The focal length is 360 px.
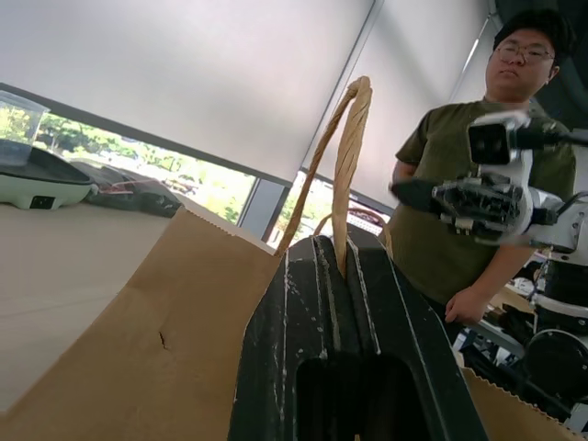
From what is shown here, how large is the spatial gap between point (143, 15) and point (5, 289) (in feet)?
2.471

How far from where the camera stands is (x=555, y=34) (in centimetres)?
93.0

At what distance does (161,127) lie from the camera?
98.0 centimetres

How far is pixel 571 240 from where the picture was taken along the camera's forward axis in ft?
1.092

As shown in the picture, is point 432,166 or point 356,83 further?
point 432,166

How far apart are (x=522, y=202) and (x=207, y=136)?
946mm

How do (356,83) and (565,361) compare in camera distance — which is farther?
(565,361)

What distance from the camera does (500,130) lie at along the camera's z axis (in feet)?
1.008

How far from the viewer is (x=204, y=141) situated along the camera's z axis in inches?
43.31

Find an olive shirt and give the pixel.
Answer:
[441, 230]

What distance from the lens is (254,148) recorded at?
50.14 inches

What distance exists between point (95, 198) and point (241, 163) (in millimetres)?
686

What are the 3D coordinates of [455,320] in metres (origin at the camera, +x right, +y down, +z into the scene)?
(0.422, 0.268, 0.962)

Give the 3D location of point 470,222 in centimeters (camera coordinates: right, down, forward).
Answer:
(15.9, 0.3, 33.1)

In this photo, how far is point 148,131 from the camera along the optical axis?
960 millimetres

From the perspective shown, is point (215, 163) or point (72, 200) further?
point (215, 163)

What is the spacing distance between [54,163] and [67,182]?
0.125 metres

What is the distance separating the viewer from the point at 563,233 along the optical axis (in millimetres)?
333
